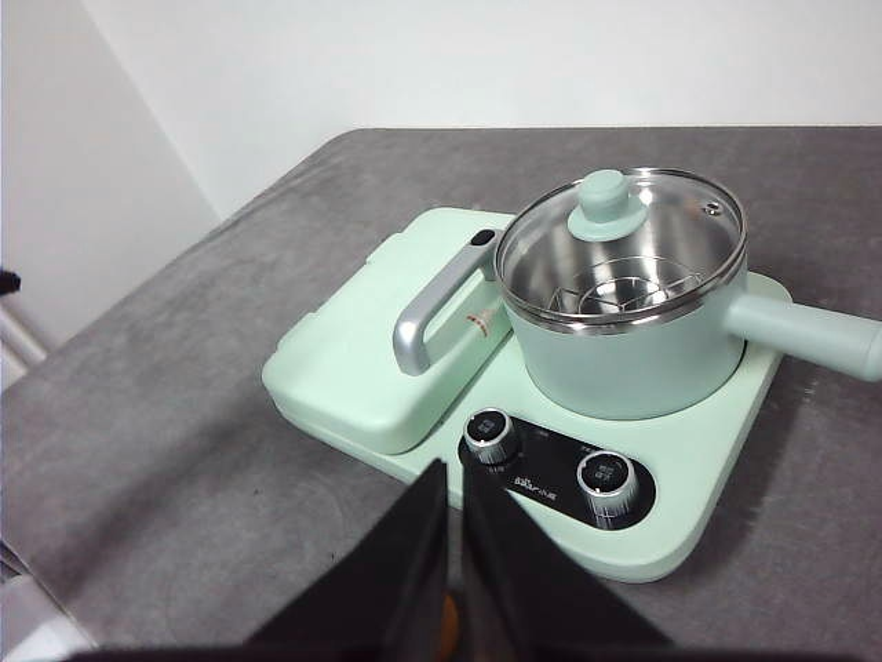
<question>right shift needed to reach the pot near (627, 352)?
(A) Yes
(B) No</question>
<answer>(A) Yes</answer>
